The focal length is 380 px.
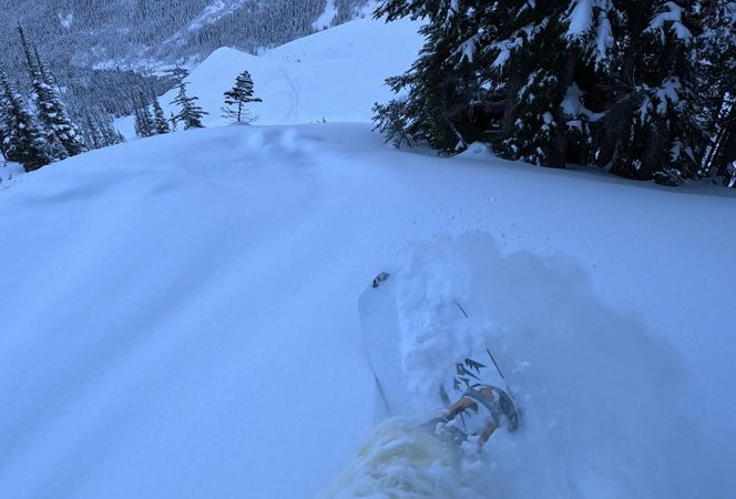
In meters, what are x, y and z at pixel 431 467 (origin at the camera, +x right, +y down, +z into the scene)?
(0.35, 1.20, 2.07)

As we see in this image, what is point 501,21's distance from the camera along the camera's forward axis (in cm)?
731

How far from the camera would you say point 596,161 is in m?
8.38

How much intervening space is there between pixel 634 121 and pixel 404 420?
7.08 m

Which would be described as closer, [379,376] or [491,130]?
[379,376]

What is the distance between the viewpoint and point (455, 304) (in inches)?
125

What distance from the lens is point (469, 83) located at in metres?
8.12

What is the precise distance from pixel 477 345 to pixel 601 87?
6219 millimetres

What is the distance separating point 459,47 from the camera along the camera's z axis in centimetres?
737

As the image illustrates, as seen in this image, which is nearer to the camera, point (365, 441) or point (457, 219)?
point (365, 441)

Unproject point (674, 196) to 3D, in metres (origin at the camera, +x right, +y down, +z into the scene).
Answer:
(4.03, -0.69, 4.94)

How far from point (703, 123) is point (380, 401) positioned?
10486mm

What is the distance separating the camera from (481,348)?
277 cm

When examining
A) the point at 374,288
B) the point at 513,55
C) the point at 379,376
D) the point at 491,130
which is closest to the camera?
the point at 379,376

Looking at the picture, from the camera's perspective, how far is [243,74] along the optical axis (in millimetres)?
27438

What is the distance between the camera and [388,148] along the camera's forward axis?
8.38m

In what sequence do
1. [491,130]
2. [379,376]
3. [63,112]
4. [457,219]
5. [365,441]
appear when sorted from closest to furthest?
[365,441]
[379,376]
[457,219]
[491,130]
[63,112]

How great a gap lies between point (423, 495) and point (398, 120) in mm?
8002

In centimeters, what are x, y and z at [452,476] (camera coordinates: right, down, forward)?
(46, 124, 205)

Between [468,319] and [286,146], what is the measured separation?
5800 mm

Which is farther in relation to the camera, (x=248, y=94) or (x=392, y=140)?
(x=248, y=94)

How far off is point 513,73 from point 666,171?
11.5ft

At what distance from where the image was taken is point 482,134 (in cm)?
881
